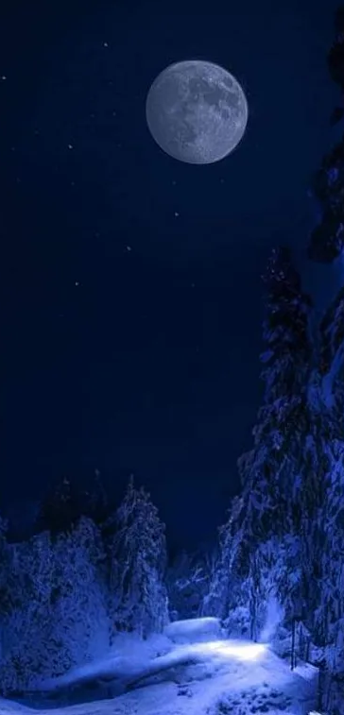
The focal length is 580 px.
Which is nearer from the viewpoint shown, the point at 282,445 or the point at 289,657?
the point at 289,657

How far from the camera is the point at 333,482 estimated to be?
16.0 meters

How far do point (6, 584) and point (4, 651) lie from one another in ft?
11.7

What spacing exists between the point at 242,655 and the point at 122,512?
474 inches

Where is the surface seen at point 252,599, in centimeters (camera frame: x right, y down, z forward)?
(330, 989, 2351)

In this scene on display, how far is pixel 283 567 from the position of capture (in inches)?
853

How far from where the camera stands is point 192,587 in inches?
1691

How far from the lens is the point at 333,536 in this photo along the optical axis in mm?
15563

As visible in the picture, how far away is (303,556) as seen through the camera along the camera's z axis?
64.4ft

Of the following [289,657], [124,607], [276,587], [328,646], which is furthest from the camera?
[124,607]

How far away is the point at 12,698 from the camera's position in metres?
19.8

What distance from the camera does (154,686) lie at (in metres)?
17.3

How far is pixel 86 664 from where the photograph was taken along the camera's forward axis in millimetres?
23130

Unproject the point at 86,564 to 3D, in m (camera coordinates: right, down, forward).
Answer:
(-3.84, 9.30, 25.80)

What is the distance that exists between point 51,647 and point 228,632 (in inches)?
313

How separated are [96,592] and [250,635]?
271 inches

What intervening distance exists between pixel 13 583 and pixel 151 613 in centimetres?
645

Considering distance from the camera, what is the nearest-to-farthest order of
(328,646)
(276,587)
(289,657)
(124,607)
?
1. (328,646)
2. (289,657)
3. (276,587)
4. (124,607)

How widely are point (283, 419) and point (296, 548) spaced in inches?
186

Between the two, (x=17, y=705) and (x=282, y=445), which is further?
(x=282, y=445)

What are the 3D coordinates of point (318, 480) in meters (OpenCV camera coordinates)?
(5.09, 4.26, 20.00)

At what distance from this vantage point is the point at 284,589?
2090 cm
